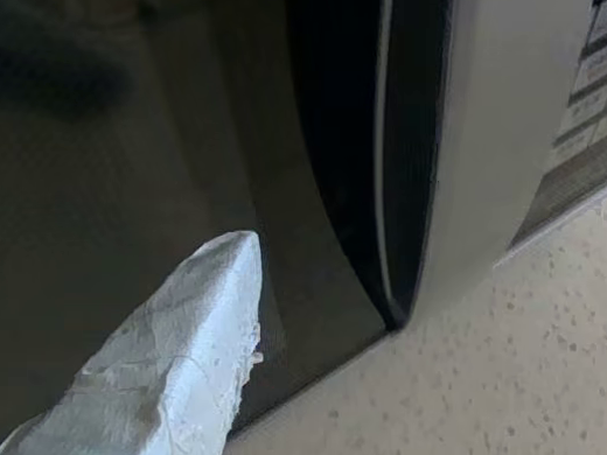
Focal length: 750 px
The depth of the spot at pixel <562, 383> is 253 millimetres.
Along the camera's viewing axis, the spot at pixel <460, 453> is 246 millimetres out.
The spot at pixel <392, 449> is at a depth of 248 millimetres.
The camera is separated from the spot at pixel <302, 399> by 260 millimetres.
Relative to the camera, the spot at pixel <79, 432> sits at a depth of 85 millimetres.
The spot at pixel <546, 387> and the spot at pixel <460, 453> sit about 39 millimetres from each other.
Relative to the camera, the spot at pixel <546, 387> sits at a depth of 253 millimetres.
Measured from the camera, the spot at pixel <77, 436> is 85 millimetres away.
